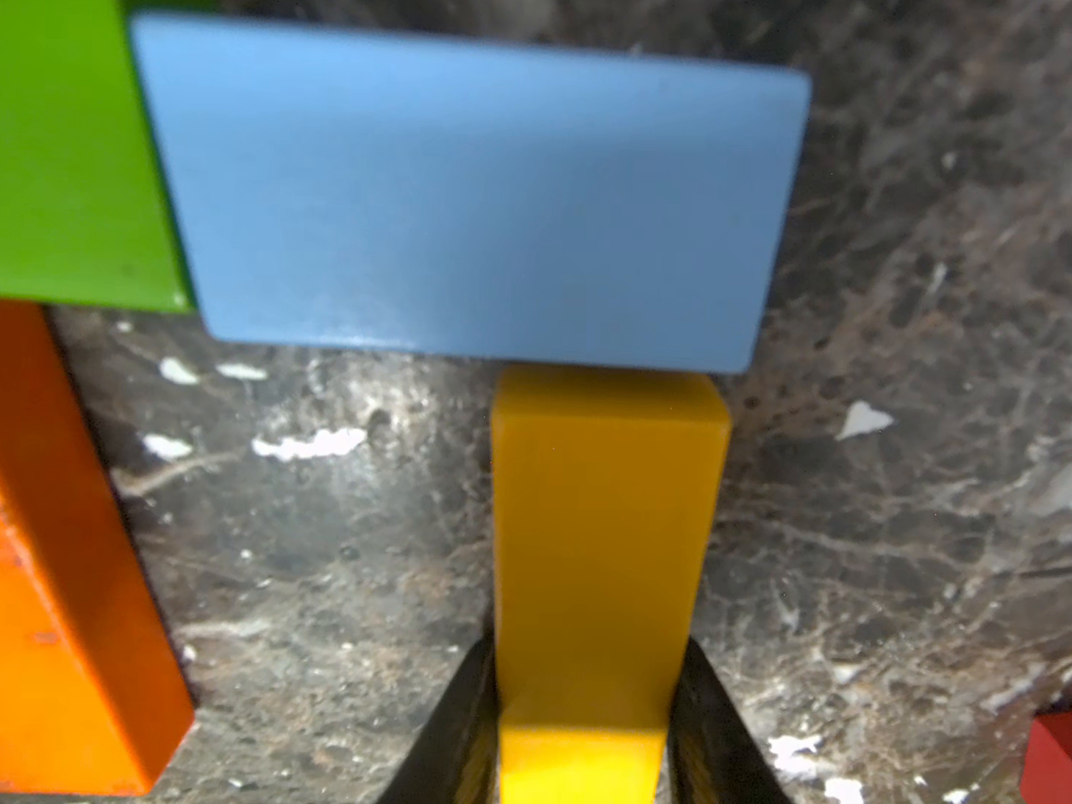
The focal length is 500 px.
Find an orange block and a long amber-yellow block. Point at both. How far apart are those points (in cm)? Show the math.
Orange block: pixel (9, 546), depth: about 6.6 cm
Long amber-yellow block: pixel (602, 533), depth: about 6.7 cm
Difference across the image: about 7.9 cm
Depth difference = 6.7 - 6.6 = 0.1 cm
Total distance = sqrt(difference across the image^2 + depth difference^2) = sqrt(7.9^2 + 0.1^2) = 7.9 cm
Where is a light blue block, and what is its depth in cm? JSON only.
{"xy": [475, 197], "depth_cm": 4.9}
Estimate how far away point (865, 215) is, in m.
0.065
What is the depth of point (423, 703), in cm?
10.4
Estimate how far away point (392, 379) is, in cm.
7.3
